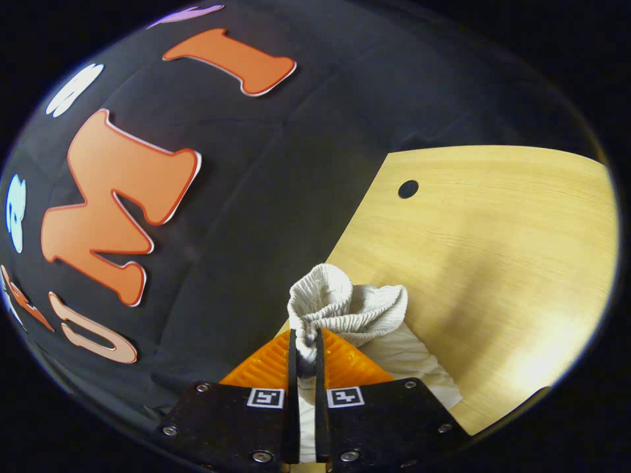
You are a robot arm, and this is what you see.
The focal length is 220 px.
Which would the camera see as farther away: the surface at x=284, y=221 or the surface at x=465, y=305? surface at x=284, y=221
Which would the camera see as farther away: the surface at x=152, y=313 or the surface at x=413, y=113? surface at x=413, y=113
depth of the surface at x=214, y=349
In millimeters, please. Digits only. 427
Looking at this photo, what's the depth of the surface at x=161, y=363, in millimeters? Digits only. 368
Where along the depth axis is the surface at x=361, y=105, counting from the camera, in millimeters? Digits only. 400
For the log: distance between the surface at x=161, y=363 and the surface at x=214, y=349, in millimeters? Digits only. 201
